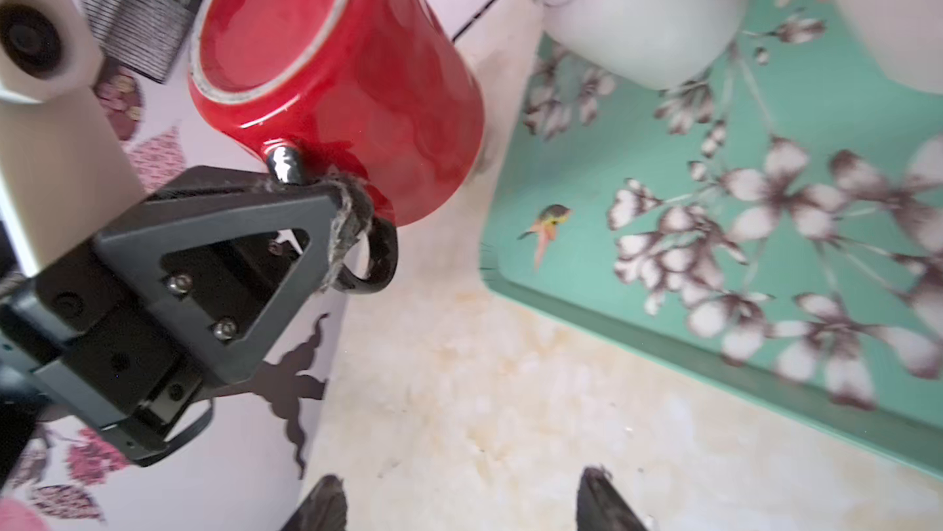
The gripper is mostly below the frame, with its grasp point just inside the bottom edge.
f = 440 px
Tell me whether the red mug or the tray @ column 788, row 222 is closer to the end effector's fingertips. The red mug
